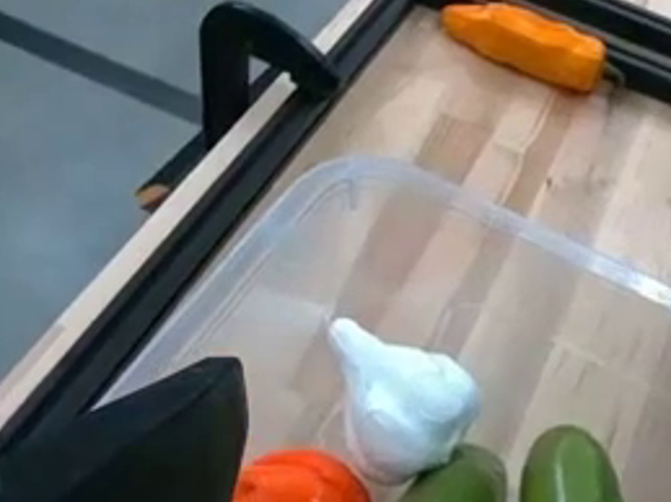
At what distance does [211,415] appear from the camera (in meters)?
0.10

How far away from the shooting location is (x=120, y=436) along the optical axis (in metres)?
0.09

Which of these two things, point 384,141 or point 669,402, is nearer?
point 669,402

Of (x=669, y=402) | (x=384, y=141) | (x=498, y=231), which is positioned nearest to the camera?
(x=498, y=231)

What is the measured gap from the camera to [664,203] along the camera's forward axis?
20.23 inches

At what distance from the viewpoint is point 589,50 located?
0.55 m

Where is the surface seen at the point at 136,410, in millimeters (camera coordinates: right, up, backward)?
(-20, -17, -92)

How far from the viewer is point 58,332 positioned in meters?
0.43

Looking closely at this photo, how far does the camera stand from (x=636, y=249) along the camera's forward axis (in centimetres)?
49.0

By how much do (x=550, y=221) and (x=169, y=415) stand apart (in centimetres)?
43.8

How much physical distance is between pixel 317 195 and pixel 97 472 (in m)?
0.23

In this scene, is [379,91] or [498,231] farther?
[379,91]

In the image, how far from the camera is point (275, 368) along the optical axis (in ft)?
1.39

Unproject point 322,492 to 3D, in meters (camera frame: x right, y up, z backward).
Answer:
(-0.003, -0.089, -0.313)

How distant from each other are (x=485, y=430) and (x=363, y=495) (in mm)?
107

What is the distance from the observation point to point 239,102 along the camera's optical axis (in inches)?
22.88

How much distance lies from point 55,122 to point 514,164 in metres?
1.36

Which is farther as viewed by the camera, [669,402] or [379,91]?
[379,91]

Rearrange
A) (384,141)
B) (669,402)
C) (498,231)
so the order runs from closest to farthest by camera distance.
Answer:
(498,231) → (669,402) → (384,141)

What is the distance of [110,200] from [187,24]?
52.1cm

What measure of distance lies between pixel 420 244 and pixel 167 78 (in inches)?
56.06

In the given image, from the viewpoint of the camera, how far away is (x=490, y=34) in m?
0.57

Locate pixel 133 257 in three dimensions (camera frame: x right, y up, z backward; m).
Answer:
(-0.100, -0.003, -0.456)
